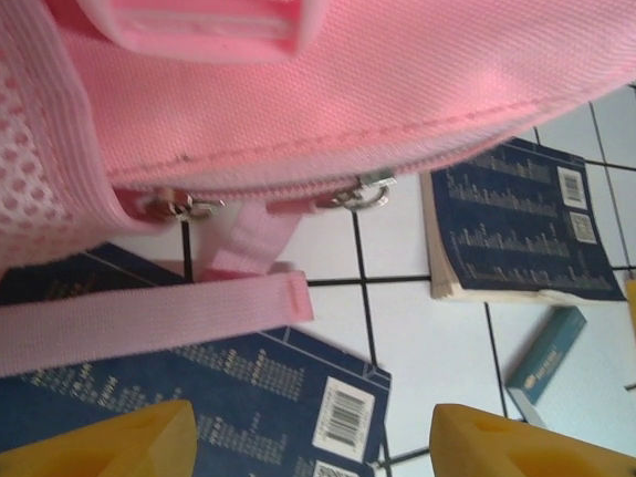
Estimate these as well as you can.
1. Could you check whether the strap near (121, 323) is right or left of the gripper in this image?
left
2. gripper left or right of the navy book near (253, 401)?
right
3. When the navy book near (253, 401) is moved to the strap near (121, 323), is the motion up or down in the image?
up
